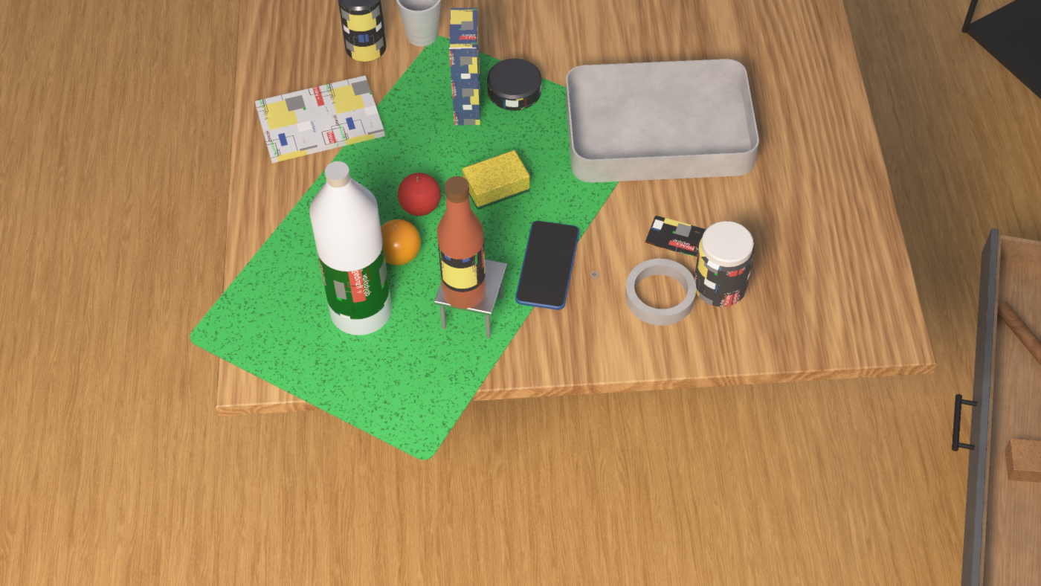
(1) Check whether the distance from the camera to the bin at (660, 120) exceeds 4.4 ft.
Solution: Yep
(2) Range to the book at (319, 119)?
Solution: 7.7 ft
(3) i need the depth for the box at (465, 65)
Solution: 7.3 ft
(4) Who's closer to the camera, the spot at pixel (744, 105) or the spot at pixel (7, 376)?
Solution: The spot at pixel (744, 105)
